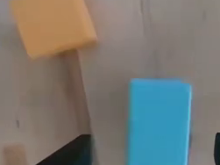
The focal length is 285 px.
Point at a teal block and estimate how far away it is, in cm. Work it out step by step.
Pixel: (157, 141)
Edges: (128, 140), (188, 143)
Size in pixels = sqrt((188 - 128)^2 + (143 - 140)^2) = 60 px
Physical size ≈ 2.9 cm
Depth = focal length * physical size / size in pixels = 285 * 2.9 / 60 = 13.8 cm
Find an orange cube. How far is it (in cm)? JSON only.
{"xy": [53, 18], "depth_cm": 13.1}
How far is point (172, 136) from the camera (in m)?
0.136
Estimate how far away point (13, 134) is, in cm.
17.1
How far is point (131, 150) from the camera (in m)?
0.137
